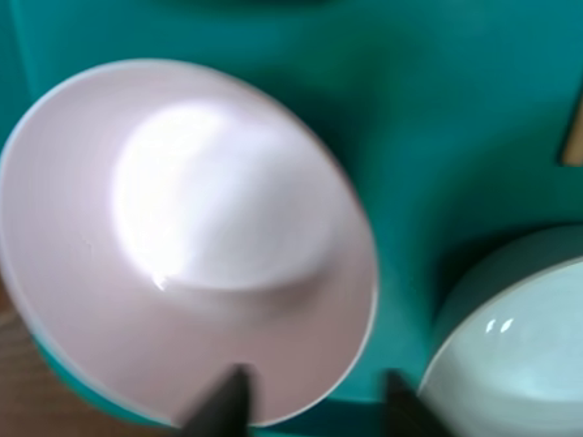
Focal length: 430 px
[request] How far does the TCP still need to travel forward to reach the level of the teal tray at (431, 84)? I need it in centimetres.
[reply] 7.9 centimetres
[request] To center the gripper on the teal tray at (431, 84), go left or right?
[reply] Right
[request] Vertically, in the gripper's view, how far is the teal tray at (431, 84) from the jaws' center line? I need it in centimetres.
[reply] 5.6 centimetres up
